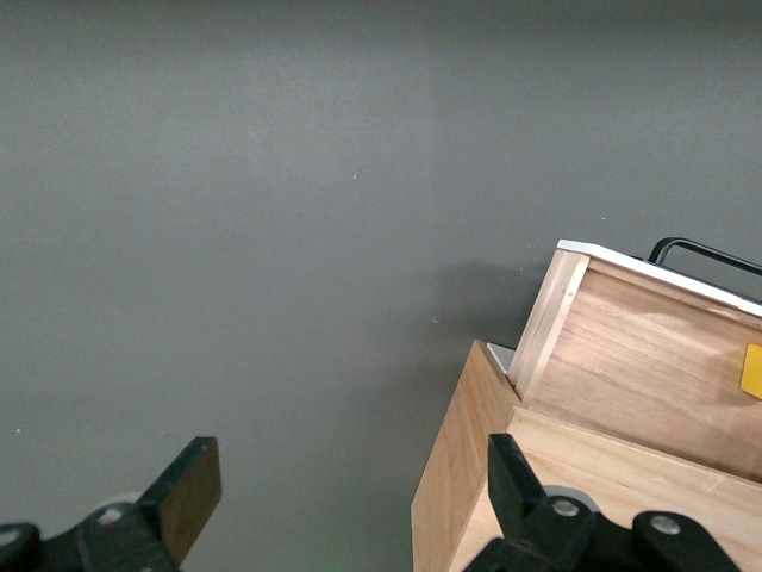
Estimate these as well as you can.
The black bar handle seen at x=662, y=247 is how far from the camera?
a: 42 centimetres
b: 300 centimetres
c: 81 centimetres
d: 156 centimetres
a: 42 centimetres
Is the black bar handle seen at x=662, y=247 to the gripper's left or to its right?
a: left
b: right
b: right
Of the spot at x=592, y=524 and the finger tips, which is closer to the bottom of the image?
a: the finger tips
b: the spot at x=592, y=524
b: the spot at x=592, y=524
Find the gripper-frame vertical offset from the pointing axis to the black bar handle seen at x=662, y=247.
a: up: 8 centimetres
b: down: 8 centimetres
a: up: 8 centimetres
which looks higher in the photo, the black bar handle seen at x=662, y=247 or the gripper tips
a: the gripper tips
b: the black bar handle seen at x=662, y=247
b: the black bar handle seen at x=662, y=247
